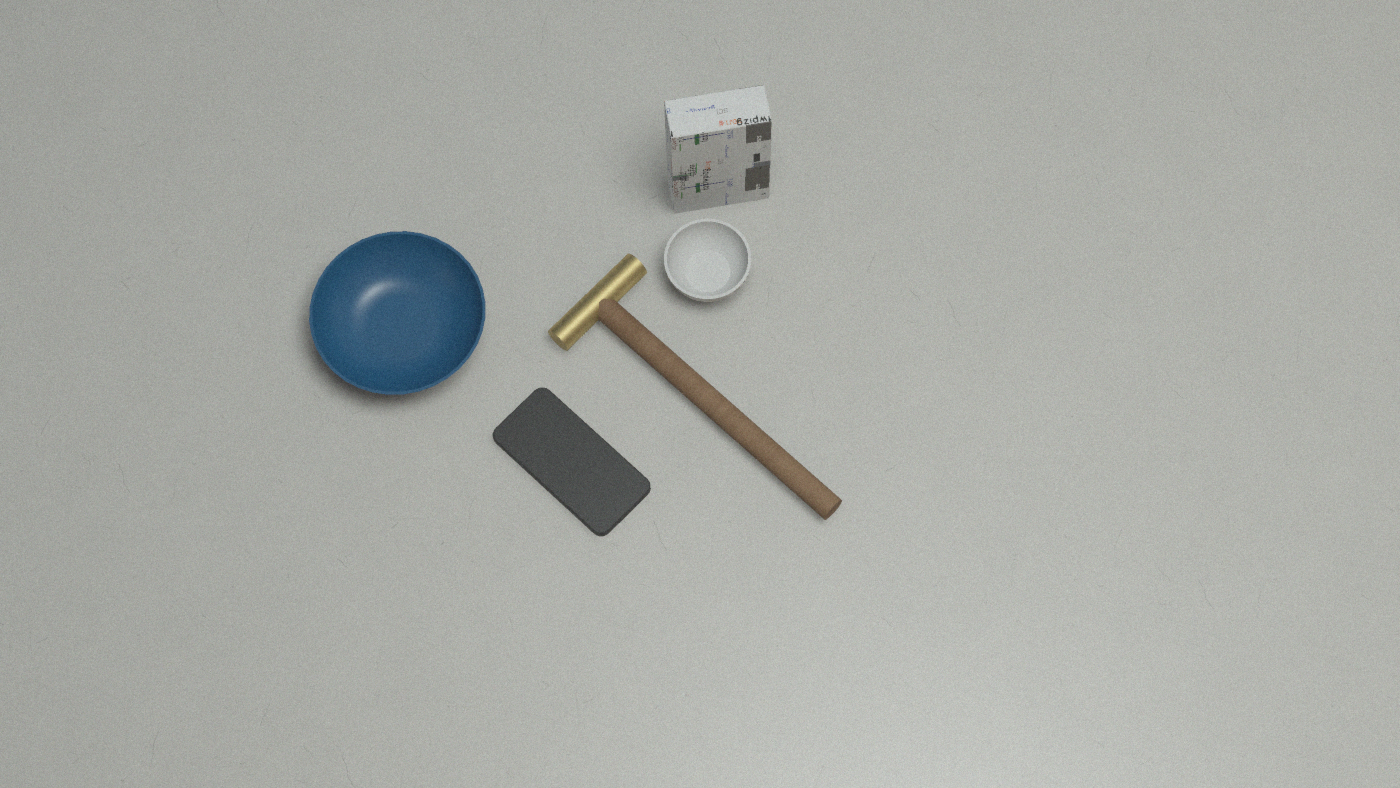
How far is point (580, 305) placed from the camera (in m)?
2.67

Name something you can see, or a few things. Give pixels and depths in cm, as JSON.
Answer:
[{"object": "bowl", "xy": [397, 312], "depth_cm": 269.6}]

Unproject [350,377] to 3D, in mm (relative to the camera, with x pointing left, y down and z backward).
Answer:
(331, -16, -2644)

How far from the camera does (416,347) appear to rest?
2683 mm

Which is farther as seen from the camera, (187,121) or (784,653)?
(187,121)

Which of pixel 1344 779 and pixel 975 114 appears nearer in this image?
pixel 1344 779

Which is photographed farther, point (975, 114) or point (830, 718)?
point (975, 114)

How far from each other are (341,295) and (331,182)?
0.13 meters

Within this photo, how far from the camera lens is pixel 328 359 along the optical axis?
264.4 centimetres

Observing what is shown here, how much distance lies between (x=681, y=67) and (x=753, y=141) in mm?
211

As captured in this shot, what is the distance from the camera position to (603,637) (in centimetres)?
258.5

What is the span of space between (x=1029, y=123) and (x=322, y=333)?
72.5 centimetres

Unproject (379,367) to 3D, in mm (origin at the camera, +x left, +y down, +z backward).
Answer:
(307, -25, -2675)

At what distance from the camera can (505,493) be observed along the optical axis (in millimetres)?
2635

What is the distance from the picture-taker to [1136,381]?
2.67 meters

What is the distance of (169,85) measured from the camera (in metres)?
2.79

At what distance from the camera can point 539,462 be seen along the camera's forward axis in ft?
8.65

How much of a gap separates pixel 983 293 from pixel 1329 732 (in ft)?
1.73
